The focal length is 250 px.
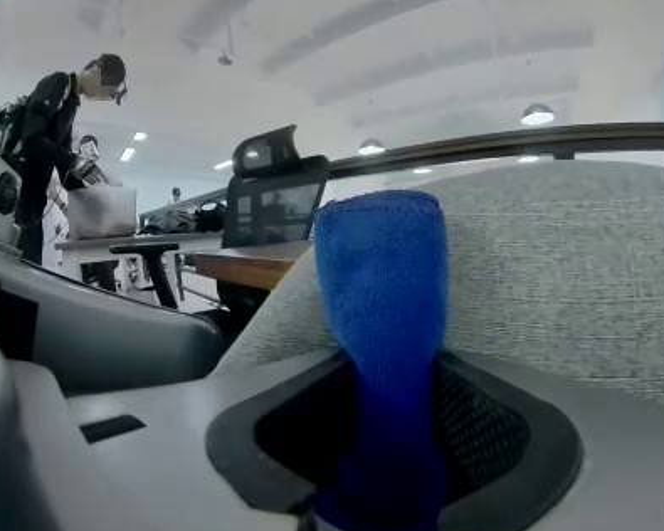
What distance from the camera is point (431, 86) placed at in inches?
148.25

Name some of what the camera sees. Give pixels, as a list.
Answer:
- grey fabric [661, 286]

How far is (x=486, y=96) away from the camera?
11.805 ft

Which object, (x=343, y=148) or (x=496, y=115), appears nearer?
(x=496, y=115)

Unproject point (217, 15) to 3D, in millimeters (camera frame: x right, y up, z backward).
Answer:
(-1680, 3019, -2313)

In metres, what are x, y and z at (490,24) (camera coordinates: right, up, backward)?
(2.004, 3.315, -2.084)

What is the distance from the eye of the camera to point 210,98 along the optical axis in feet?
13.503

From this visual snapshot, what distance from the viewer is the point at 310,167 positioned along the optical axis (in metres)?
0.832

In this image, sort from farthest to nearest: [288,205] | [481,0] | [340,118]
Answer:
[340,118]
[481,0]
[288,205]

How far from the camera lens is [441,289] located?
0.091m

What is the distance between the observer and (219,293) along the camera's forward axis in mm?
1045

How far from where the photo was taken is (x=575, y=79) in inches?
93.54

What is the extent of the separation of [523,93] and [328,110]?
411.0 centimetres

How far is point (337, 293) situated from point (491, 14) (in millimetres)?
4244

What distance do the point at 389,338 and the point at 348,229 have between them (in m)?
0.043

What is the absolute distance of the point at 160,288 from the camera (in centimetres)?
88.3

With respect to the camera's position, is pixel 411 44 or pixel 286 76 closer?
pixel 411 44

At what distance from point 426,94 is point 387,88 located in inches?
31.13
